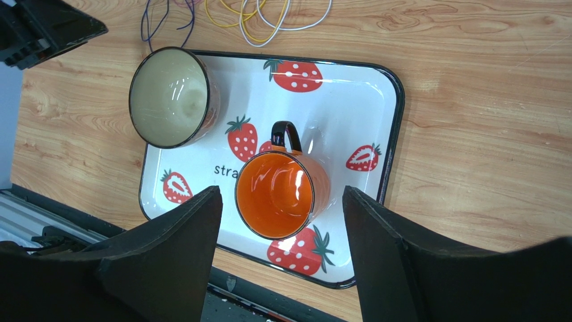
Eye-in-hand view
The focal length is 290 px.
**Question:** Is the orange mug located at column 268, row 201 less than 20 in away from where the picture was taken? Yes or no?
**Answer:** Yes

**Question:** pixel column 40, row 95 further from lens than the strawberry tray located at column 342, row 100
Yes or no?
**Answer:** Yes

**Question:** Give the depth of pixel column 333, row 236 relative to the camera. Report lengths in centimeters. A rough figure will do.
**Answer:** 35 cm

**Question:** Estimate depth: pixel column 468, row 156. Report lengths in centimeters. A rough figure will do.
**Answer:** 30 cm

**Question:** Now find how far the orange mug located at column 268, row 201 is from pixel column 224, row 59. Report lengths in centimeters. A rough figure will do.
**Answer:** 21 cm

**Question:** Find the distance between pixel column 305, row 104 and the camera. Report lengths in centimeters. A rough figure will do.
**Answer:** 37 cm

